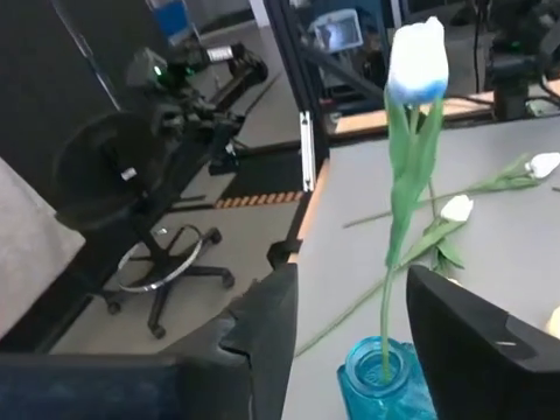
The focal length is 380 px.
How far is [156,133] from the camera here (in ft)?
2.280

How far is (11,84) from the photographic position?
6.531 feet

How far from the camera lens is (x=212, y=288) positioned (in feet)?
5.954

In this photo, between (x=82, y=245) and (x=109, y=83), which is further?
(x=109, y=83)

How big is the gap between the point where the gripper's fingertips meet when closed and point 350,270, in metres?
0.411

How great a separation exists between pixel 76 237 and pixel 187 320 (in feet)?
2.760

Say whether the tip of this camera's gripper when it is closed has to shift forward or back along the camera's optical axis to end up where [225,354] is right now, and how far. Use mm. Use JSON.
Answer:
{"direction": "back", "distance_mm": 49}

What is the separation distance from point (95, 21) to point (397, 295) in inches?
105.99

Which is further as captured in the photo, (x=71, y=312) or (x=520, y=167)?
(x=71, y=312)

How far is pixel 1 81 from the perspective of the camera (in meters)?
1.954

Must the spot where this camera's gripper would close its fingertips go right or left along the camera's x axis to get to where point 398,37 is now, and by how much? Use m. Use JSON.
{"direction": "right", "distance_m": 0.048}

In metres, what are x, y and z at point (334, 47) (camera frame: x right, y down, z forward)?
(0.372, -1.106, 2.547)

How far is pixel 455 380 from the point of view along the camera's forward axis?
73 millimetres

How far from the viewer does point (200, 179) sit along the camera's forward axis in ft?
9.423

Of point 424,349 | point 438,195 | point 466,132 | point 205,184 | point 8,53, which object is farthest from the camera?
point 205,184

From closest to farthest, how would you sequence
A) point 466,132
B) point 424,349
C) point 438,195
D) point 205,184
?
point 424,349 < point 438,195 < point 466,132 < point 205,184

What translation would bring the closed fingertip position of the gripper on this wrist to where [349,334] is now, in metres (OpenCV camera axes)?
(0.059, 0.124, 0.322)

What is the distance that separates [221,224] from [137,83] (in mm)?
1600

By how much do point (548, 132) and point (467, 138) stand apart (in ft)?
0.413

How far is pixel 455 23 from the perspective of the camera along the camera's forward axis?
2741mm

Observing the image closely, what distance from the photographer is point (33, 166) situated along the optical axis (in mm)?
2038

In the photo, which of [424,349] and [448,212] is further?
[448,212]

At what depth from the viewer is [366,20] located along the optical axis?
2.470 m

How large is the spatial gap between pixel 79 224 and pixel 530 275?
61.39 inches

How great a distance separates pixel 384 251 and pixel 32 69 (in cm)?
227.3

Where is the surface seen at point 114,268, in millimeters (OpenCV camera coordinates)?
(-877, 317, 2116)

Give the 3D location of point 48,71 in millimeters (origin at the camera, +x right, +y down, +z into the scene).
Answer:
(-1244, -747, 2173)
